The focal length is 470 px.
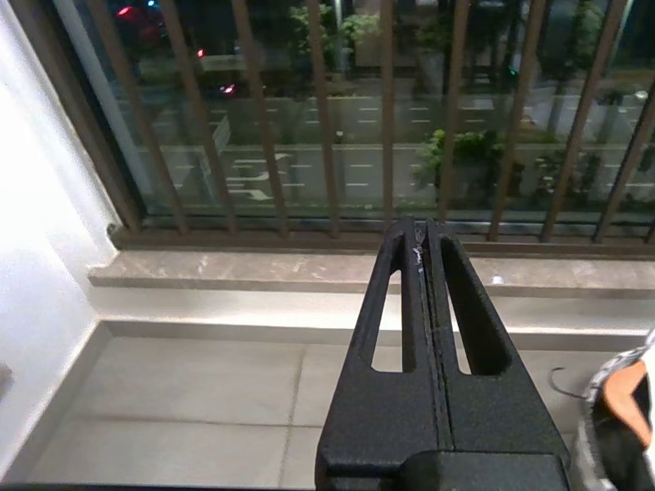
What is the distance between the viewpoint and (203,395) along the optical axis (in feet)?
4.040

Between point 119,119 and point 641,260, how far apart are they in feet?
4.087

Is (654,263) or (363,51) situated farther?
(654,263)

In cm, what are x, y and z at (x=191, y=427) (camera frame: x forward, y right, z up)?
(117.5, -32.8, -44.2)

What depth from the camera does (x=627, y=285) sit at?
3.321ft

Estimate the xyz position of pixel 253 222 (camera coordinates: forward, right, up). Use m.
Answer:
(1.177, -0.175, 0.058)

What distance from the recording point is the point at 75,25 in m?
0.954

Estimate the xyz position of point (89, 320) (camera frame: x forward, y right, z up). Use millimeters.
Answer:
(1325, -631, -200)

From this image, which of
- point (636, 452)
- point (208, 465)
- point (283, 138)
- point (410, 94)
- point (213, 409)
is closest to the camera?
point (636, 452)

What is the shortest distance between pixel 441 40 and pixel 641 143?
0.455 meters

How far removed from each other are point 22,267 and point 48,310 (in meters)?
0.134

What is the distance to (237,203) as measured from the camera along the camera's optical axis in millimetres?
1152

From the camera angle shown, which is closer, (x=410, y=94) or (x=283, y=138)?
(x=410, y=94)

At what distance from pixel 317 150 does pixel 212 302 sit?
0.511 meters

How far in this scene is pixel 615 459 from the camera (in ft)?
2.391

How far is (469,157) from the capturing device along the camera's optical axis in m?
0.973

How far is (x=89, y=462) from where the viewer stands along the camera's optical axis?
114.3 cm

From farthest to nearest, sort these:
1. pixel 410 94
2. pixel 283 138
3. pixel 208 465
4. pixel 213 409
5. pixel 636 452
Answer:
pixel 213 409
pixel 208 465
pixel 283 138
pixel 410 94
pixel 636 452

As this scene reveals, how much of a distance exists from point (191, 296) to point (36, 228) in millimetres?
372

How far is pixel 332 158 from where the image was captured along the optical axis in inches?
39.20

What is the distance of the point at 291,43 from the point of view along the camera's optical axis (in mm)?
858

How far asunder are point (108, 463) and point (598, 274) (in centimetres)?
122.8

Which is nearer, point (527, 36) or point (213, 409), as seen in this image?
point (527, 36)
